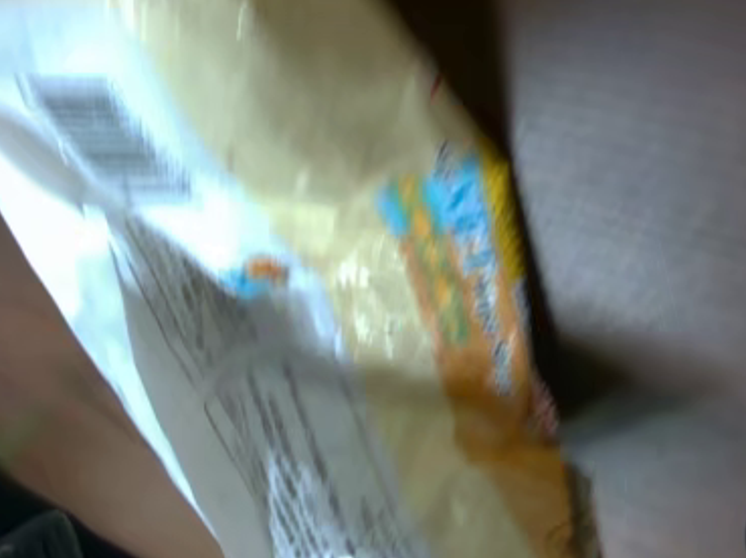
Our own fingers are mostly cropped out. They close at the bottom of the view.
Input: What is the separation between the fingertips and the long crinkled pouch? [inches]
Output: Estimated at 1.7 in.
